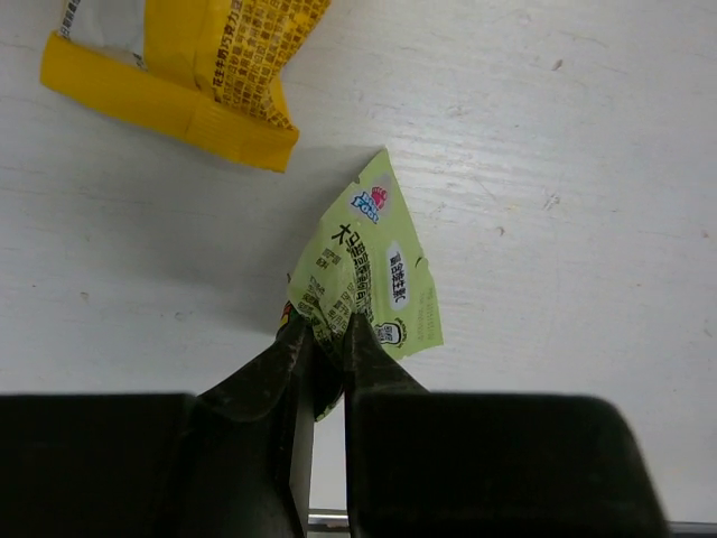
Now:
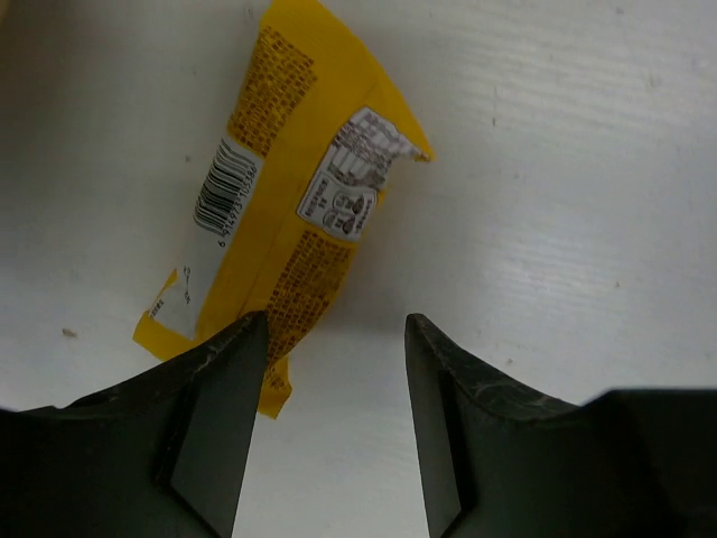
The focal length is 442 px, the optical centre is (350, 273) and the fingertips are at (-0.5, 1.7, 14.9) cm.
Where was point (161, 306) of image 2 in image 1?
[75, 14]
